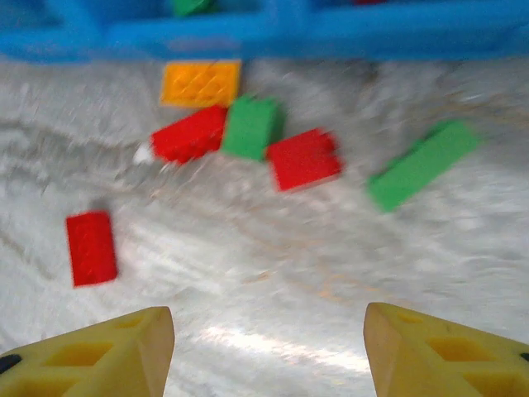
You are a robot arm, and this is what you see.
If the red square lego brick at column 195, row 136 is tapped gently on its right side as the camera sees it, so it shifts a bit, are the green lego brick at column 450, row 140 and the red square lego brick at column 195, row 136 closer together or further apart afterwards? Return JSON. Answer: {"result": "further apart"}
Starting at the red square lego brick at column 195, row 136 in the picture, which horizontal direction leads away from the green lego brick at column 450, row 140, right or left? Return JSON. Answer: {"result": "left"}
